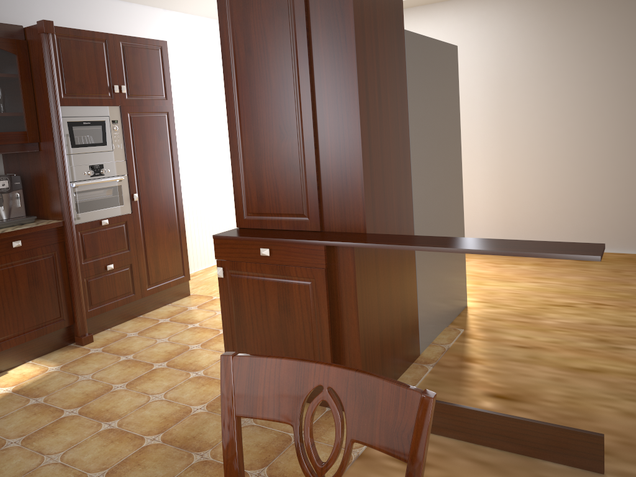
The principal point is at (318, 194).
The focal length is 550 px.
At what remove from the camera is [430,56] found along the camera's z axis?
10.4ft

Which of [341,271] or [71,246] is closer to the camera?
[341,271]

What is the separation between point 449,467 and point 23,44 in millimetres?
3294

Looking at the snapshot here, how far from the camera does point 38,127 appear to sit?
3470mm

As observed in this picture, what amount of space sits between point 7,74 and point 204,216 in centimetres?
243

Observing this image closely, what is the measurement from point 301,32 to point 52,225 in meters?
2.03

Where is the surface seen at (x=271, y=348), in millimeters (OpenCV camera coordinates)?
(-220, 724, 2579)

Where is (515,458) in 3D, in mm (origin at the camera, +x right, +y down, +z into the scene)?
(746, 994, 2072)

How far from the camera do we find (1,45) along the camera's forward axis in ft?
10.7

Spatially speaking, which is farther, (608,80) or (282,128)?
(608,80)

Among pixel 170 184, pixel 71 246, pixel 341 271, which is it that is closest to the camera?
pixel 341 271

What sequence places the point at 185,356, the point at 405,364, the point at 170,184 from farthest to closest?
the point at 170,184
the point at 185,356
the point at 405,364

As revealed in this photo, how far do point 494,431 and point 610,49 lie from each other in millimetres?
3897

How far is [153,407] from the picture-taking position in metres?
2.64

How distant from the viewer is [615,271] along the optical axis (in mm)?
4371

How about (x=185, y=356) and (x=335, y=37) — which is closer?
(x=335, y=37)

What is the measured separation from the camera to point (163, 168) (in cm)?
419

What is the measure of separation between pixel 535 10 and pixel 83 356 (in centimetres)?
466

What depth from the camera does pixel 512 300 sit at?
3.84 meters

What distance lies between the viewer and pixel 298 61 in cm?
249

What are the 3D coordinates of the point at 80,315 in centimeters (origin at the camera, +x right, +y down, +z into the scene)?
(-152, 78, 352)

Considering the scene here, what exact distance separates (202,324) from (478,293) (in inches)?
78.8

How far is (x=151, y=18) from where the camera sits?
4.84m
